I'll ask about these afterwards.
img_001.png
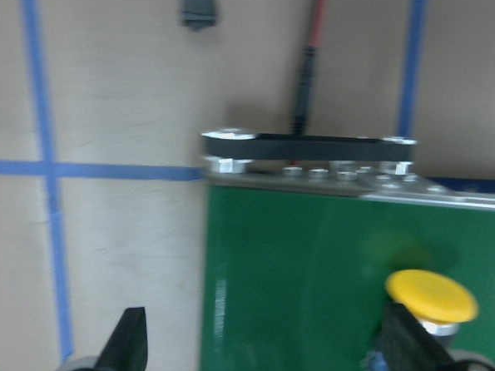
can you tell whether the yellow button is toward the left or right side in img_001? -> right
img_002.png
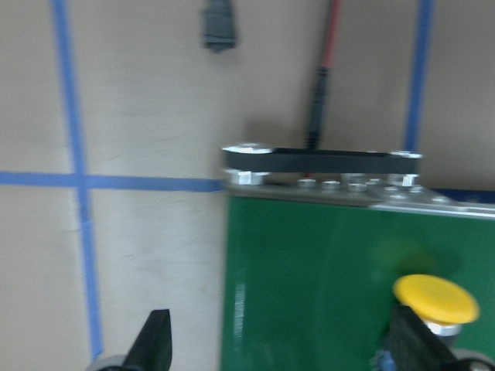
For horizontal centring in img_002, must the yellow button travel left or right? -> left
